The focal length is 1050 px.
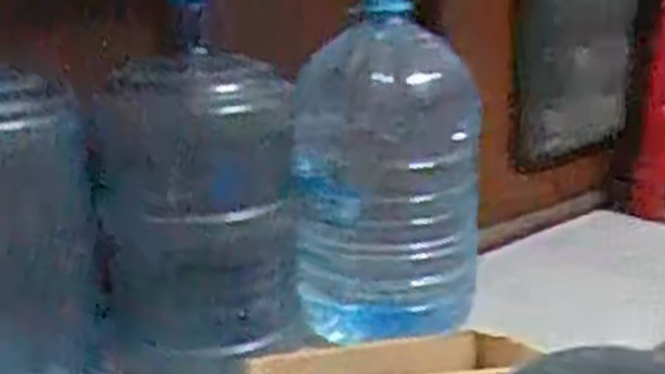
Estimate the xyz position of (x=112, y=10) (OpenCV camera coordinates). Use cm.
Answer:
(-23.6, -19.0, 113.3)

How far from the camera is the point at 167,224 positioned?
1270mm

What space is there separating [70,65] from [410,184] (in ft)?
1.507

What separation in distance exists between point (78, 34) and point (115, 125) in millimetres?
126

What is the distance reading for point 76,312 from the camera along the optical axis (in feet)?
4.106

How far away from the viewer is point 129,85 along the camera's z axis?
120.1 cm

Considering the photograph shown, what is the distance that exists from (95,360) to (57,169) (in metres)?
0.249

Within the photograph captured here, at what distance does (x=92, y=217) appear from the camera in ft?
4.067

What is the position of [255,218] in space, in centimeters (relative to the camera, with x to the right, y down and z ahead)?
(-9.4, 3.9, 129.3)

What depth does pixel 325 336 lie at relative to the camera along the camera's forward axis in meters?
1.429

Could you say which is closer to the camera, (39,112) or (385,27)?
(39,112)

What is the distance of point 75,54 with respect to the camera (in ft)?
3.699

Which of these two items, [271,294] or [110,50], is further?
[271,294]

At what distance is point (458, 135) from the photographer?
1.430 m

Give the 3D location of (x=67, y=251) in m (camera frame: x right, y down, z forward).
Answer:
(-0.310, 0.075, 1.238)

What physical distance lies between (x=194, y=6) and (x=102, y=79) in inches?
5.07

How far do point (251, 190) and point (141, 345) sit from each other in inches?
9.39

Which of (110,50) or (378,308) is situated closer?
(110,50)

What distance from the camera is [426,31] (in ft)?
4.331

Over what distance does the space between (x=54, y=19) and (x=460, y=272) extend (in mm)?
636

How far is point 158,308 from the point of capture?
4.293 ft
